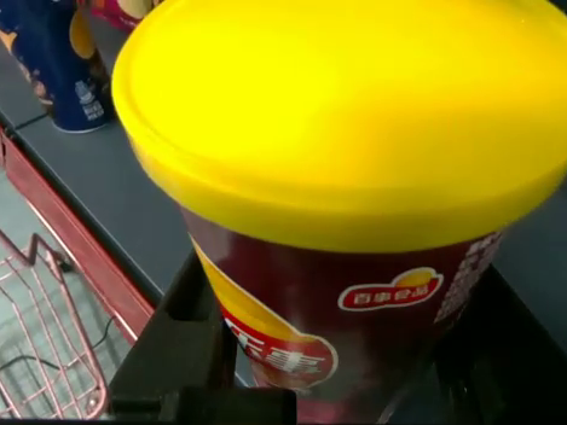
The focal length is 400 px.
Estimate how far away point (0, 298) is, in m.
1.260
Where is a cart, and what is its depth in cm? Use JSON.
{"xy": [29, 368], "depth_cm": 115.6}
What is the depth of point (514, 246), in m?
0.300
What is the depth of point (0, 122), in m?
0.401
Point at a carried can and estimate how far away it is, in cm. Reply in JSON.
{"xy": [40, 25], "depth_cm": 29.8}
